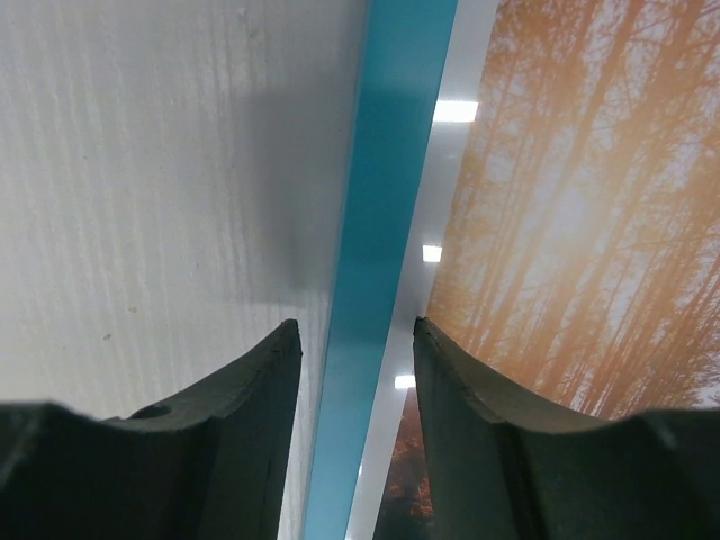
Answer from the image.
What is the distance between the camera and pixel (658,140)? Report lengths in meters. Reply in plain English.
Looking through the camera, pixel (658,140) is about 0.135 m away.
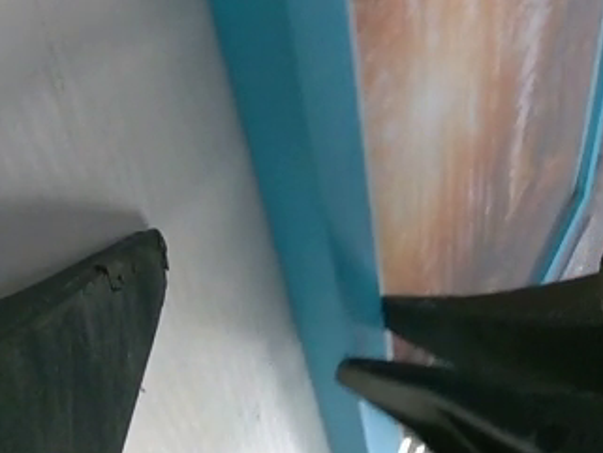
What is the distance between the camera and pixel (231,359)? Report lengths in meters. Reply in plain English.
Looking through the camera, pixel (231,359) is about 0.191 m away.
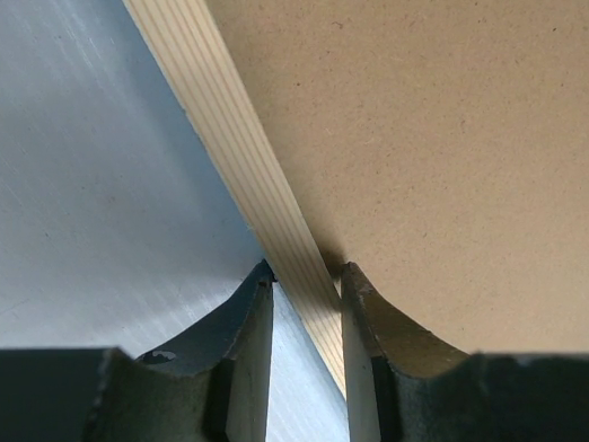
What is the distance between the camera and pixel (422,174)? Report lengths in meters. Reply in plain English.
Looking through the camera, pixel (422,174) is about 0.147 m away.
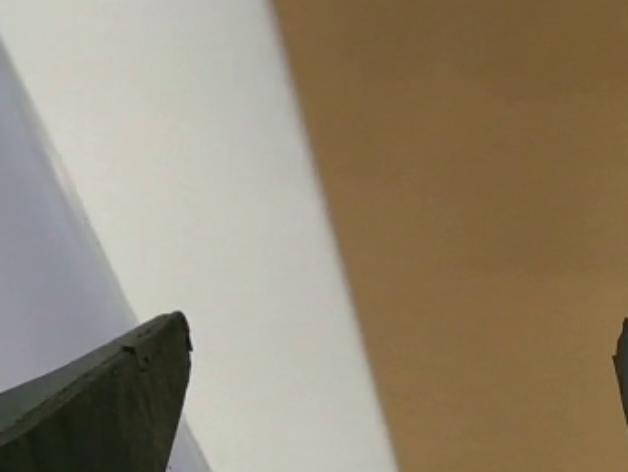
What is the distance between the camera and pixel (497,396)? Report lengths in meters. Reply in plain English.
Looking through the camera, pixel (497,396) is about 0.286 m away.
